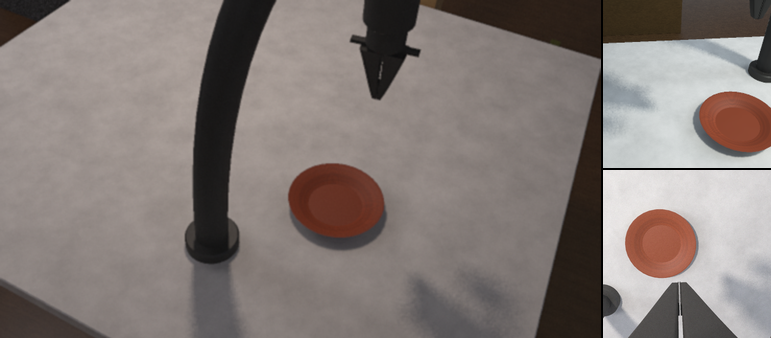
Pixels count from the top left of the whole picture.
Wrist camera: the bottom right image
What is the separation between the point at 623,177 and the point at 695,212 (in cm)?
17.8

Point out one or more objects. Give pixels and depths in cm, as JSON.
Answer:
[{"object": "plate", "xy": [660, 243], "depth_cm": 37.1}]

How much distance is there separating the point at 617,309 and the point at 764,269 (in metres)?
0.430

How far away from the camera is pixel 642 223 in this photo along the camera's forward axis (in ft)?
1.129

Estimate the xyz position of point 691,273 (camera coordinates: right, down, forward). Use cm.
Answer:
(1.3, 5.2, 40.6)

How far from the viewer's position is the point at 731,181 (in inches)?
13.74

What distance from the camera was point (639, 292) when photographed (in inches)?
16.07

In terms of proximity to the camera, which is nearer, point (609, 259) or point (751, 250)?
point (609, 259)

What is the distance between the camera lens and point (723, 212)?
367 millimetres

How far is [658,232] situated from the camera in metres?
0.362

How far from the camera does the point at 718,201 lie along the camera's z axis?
358 mm

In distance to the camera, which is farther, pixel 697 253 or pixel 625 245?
pixel 697 253

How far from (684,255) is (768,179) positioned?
0.266m

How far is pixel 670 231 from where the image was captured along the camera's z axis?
364 millimetres

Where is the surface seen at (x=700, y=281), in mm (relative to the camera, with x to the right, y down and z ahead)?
(37, 77, 416)

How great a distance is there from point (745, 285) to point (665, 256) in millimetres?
244

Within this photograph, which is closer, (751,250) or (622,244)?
(622,244)

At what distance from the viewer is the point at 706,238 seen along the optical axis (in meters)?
0.382
